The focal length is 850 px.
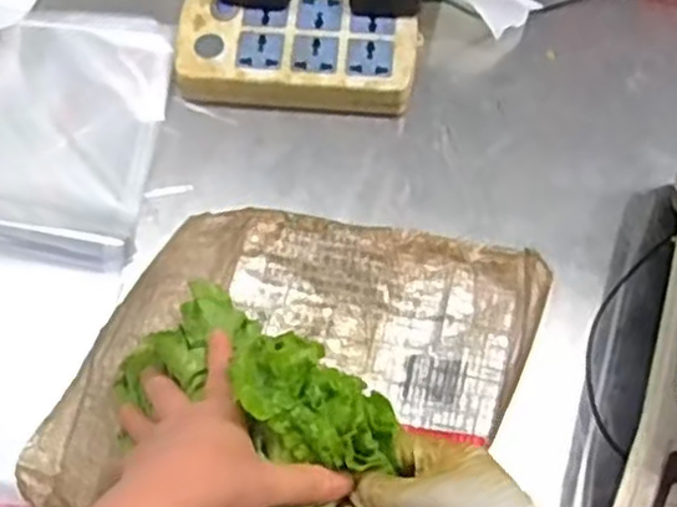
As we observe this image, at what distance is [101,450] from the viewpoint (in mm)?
528

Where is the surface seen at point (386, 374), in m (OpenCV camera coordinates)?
(0.032, 0.082, 0.569)

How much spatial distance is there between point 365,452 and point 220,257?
20.1 cm

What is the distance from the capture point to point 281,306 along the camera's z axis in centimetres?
59.0

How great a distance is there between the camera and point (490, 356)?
0.56m

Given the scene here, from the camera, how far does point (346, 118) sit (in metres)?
0.66

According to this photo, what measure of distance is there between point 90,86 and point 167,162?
8.5 cm

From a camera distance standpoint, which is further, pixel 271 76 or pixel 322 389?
pixel 271 76

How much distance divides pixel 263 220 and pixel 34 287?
0.17 m

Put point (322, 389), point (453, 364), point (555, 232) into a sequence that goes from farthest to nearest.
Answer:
point (555, 232) > point (453, 364) > point (322, 389)

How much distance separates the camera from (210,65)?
0.64 m

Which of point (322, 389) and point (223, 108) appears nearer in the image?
point (322, 389)

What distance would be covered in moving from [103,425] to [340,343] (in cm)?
16.5

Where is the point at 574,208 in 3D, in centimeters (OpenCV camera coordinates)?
(17.2, -3.2, 63.1)

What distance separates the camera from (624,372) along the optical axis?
0.57m

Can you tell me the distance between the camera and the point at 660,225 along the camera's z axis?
0.64 m

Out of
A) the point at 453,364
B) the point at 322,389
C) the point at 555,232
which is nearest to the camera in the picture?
the point at 322,389

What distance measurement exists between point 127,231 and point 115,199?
2.9cm

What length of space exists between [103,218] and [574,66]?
0.38m

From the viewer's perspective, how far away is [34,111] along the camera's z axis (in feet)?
2.15

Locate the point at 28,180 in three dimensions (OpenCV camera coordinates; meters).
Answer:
(-0.229, -0.053, 0.627)

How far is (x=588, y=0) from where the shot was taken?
715 mm

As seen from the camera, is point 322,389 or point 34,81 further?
point 34,81
